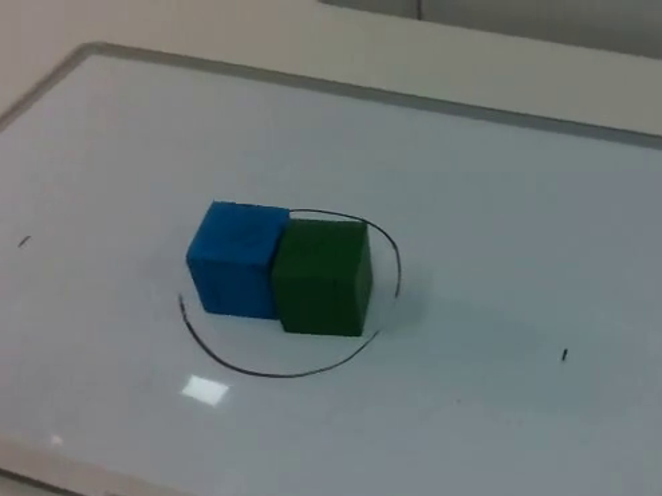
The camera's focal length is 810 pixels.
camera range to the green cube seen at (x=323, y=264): 18.2 inches
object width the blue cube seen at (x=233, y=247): 2.0 inches
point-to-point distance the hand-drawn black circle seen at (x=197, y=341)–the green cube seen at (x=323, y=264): 3.9 inches
